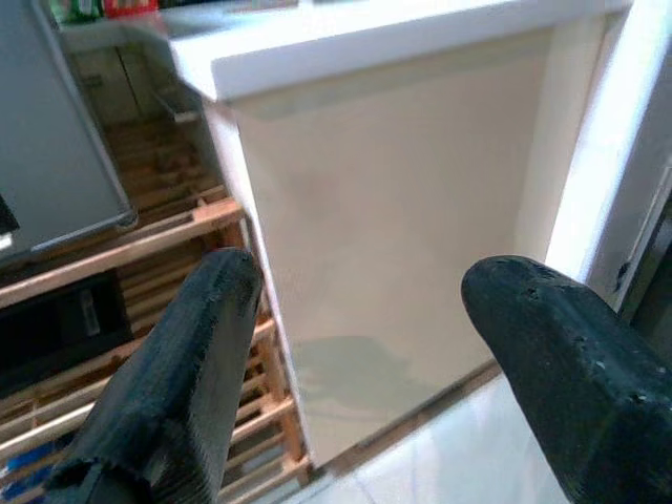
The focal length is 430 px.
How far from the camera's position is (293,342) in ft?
1.829

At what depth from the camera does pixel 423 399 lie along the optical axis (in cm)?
79.8

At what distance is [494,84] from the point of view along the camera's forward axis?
1.619ft

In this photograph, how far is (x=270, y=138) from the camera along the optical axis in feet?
1.291

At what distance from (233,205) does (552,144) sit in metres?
0.455

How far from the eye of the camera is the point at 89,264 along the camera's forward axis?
405mm

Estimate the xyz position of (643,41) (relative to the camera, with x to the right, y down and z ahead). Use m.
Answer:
(0.410, -0.274, 0.568)

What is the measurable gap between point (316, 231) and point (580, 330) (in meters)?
0.415

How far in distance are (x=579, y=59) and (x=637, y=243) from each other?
35.8 centimetres

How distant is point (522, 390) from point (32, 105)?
40.3 cm

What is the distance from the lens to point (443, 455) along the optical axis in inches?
35.11

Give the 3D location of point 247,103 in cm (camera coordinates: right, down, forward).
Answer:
(-7.6, -12.3, 36.5)

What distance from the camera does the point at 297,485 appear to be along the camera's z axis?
835 mm

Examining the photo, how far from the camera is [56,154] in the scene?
1.196 ft

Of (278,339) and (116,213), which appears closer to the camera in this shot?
(116,213)

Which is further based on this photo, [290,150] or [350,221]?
[350,221]

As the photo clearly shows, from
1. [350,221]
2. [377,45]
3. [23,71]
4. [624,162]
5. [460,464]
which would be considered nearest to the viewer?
[23,71]

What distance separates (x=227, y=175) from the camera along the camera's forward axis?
18.57 inches

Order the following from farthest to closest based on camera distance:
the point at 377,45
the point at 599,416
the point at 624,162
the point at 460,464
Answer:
1. the point at 460,464
2. the point at 624,162
3. the point at 377,45
4. the point at 599,416

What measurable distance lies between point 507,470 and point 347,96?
822 mm

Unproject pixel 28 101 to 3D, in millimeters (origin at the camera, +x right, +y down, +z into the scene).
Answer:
(-242, -115, 336)

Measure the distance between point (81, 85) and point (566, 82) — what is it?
1.831ft
